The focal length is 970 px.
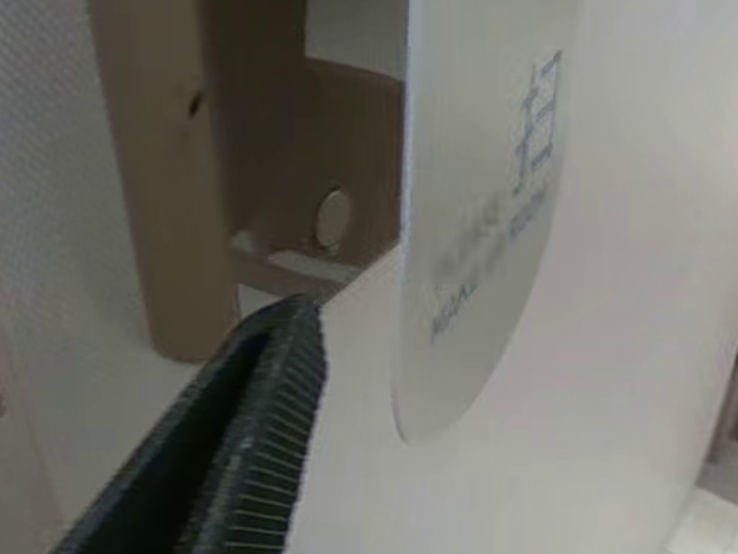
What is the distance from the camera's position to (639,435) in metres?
0.792

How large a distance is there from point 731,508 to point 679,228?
700 mm

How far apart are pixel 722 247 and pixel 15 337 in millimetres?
762

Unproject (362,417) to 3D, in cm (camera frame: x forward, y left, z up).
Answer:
(35.5, 0.1, -5.1)

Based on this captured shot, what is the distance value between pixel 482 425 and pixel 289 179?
280 millimetres

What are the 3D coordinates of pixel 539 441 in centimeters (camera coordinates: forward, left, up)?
(54.5, -9.8, -9.4)

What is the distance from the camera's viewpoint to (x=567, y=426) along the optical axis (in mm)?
591

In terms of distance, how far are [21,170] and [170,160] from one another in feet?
0.080

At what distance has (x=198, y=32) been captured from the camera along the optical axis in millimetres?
171

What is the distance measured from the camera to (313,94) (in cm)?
19.8

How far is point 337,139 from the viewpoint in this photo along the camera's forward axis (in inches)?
8.19

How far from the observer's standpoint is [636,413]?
0.760 meters

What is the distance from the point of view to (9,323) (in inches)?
7.57

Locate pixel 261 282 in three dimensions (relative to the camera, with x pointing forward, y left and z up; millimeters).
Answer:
(203, 21, -1)

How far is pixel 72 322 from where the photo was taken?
20.3cm

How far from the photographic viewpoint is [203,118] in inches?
7.04

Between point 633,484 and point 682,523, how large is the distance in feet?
1.382

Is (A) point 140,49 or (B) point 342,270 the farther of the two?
(B) point 342,270

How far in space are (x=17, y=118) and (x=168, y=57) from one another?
2.7 cm
